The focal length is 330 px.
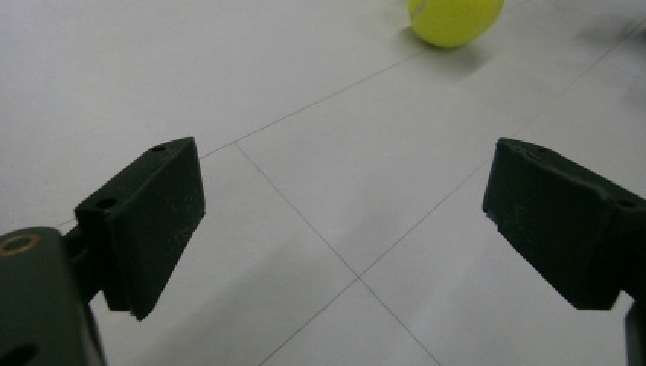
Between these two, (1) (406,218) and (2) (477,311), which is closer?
(2) (477,311)

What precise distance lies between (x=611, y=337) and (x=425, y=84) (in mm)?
162

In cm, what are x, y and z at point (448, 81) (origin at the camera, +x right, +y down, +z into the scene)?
(8.7, -6.9, 22.6)

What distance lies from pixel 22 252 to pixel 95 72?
173mm

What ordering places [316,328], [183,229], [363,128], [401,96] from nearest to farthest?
[183,229]
[316,328]
[363,128]
[401,96]

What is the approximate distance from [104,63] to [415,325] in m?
0.219

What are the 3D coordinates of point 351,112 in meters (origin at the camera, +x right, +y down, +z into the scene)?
(0.017, -0.041, 0.192)

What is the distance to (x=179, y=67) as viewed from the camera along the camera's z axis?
20.1 centimetres

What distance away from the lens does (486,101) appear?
21.8cm

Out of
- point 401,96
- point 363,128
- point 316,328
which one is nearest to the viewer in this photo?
point 316,328

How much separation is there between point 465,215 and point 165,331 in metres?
0.133

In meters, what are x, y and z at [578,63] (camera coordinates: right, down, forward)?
(0.215, -0.100, 0.274)

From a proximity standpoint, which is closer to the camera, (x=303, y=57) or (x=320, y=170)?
(x=320, y=170)

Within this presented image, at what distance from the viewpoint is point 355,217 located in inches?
5.78

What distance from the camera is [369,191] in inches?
6.18

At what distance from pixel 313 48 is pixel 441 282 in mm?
175

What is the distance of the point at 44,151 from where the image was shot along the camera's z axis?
152 mm

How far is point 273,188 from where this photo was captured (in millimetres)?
151

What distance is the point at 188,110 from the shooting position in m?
0.179

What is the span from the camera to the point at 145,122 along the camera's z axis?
170mm

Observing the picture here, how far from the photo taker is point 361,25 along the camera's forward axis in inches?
10.17

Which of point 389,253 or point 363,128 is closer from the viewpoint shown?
point 389,253

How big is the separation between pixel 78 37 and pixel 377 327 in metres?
0.242
